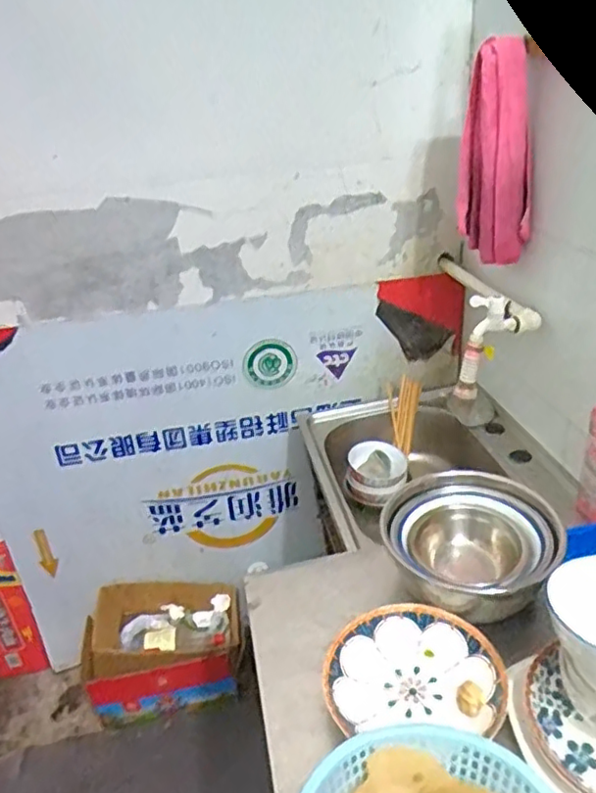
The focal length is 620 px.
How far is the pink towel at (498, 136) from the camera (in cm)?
102.4
